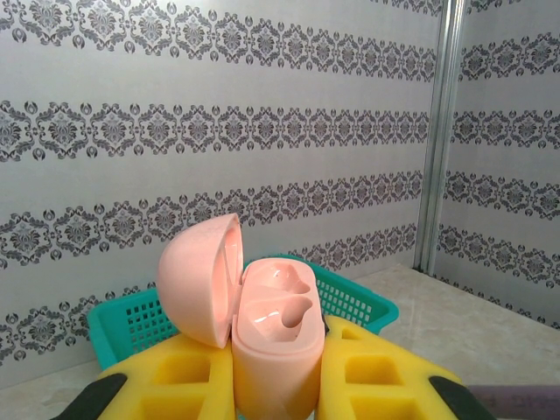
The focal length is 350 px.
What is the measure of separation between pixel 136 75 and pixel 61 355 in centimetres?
41.2

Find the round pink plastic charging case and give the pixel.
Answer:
(273, 337)

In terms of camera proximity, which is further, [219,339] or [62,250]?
[62,250]

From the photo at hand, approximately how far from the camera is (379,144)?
2.433ft

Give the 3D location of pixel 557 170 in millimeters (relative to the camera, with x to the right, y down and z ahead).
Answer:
(527, -79, 633)

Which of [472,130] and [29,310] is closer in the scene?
[29,310]

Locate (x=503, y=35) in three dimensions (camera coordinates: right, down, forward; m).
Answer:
(0.456, -0.353, 0.676)

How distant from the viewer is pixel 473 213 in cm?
77.7

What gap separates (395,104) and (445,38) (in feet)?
0.62

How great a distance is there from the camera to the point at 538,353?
53.5 centimetres

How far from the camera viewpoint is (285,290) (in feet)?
0.32

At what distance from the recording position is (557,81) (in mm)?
616

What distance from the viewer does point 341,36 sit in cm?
62.9

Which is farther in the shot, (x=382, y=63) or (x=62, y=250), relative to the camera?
(x=382, y=63)

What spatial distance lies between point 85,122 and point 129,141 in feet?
0.19

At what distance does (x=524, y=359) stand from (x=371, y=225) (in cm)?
36.5

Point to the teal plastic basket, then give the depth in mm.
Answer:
[363, 302], 507 mm

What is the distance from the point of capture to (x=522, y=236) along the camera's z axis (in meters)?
0.70

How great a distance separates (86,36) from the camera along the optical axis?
0.43 metres
